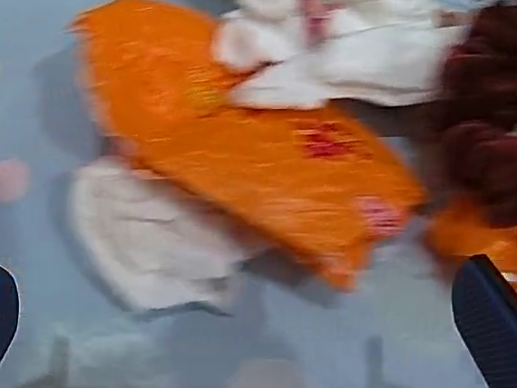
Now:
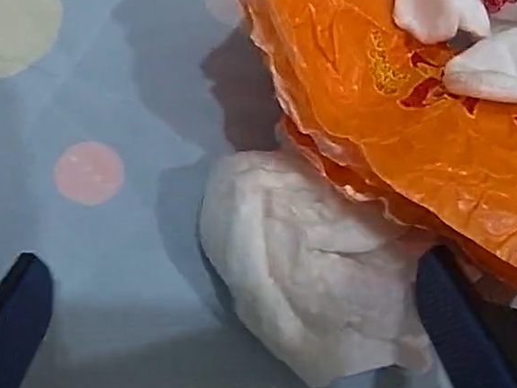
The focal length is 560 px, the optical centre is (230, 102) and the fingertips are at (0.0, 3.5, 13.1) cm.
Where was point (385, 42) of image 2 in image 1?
[204, 75]
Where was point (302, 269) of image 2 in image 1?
[122, 231]
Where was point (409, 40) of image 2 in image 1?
[225, 72]
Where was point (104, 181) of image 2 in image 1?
[15, 185]
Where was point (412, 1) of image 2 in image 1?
[227, 43]
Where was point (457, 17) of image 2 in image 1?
[260, 52]
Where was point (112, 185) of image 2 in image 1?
[20, 188]
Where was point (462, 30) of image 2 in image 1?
[263, 60]
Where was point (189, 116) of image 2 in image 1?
[74, 138]
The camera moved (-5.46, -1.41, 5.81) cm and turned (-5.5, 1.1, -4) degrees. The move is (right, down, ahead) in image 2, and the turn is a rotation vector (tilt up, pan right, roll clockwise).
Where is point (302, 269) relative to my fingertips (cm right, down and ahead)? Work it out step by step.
Same point in image 1: (122, 231)
Lens distortion: small
With the camera's turn undone = (122, 231) rotated by (5.5, -1.1, 4) degrees = (106, 168)
Shift in x = 106 - 302 = -196 px
Pixels from centre = 106 - 230 = -124 px
Depth = (focal length * move right - pixels from centre * move ahead) / shift = (560 * (-5.46) - (-124) * 5.81) / (-196) = (-3057.6 - (-720.44)) / (-196) = -2337.16 / (-196) = 11.9 cm
Right of the camera: about 1.6 cm
Down from the camera: about 3.7 cm
From the fingertips = (right, down, depth) - fingertips = (1.6, 3.7, 11.9) - (0.0, 3.5, 13.1) = (1.6, 0.2, -1.2) cm
Between the fingers? yes
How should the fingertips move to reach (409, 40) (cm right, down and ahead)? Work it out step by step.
Same point in image 1: (225, 72)
Lens distortion: small
With the camera's turn undone = (225, 72) rotated by (5.5, -1.1, 4) degrees = (218, 17)
Shift in x = 218 - 409 = -191 px
Pixels from centre = 218 - 230 = -12 px
Depth = (focal length * move right - pixels from centre * move ahead) / shift = (560 * (-5.46) - (-12) * 5.81) / (-191) = (-3057.6 - (-69.72)) / (-191) = -2987.88 / (-191) = 15.6 cm
Right of the camera: about 5.2 cm
Down from the camera: about -1.8 cm
From the fingertips = (right, down, depth) - fingertips = (5.2, -1.8, 15.6) - (0.0, 3.5, 13.1) = (5.2, -5.3, 2.5) cm
Between the fingers? no
